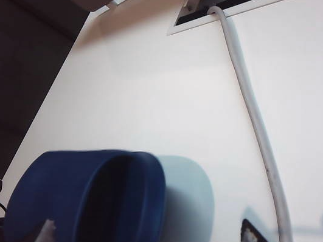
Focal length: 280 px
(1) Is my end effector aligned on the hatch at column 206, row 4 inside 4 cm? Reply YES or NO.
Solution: NO
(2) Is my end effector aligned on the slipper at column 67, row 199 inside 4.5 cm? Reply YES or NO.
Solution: NO
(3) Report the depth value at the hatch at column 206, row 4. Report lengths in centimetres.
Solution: Roughly 38 cm from the viewpoint.
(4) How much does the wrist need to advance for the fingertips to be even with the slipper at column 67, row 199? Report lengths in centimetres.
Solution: Around 8 cm forward.
